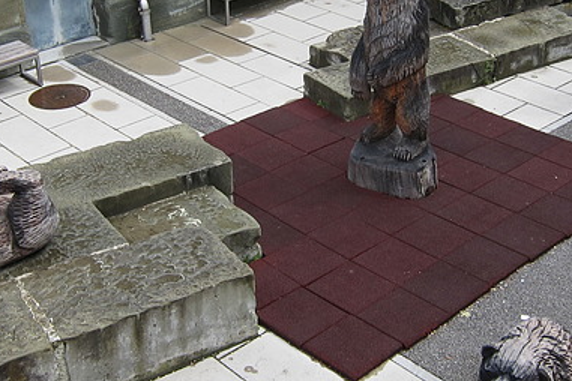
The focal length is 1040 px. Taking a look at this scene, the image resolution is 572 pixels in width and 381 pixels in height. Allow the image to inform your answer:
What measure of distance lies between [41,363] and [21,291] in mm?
665

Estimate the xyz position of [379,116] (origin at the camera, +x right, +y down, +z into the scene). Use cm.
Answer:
(81, -65, 901)

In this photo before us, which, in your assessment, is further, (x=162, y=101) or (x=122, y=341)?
(x=162, y=101)

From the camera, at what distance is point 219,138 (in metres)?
10.4

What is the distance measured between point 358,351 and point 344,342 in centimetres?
14

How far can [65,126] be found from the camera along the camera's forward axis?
10.8 metres

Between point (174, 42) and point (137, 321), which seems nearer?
point (137, 321)

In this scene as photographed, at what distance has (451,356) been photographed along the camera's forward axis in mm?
7397

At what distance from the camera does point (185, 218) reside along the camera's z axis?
27.2 feet

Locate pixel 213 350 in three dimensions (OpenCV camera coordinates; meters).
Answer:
(-0.51, 1.13, 7.45)

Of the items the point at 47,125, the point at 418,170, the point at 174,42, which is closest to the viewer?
the point at 418,170

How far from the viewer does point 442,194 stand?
9279 mm

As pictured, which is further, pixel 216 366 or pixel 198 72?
pixel 198 72

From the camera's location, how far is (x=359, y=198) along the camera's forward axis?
30.3ft

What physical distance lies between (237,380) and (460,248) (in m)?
2.32

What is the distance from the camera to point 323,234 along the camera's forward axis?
8717 mm

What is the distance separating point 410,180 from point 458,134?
1.51 meters

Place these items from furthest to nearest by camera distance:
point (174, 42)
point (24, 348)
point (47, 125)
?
point (174, 42) → point (47, 125) → point (24, 348)

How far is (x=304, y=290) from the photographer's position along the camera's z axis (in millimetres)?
8035

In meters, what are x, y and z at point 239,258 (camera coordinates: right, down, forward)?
(-0.35, 0.51, 7.80)

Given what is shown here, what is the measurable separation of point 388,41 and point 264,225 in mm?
1877

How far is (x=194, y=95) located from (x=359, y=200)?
3.02 metres

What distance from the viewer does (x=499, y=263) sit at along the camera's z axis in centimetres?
830
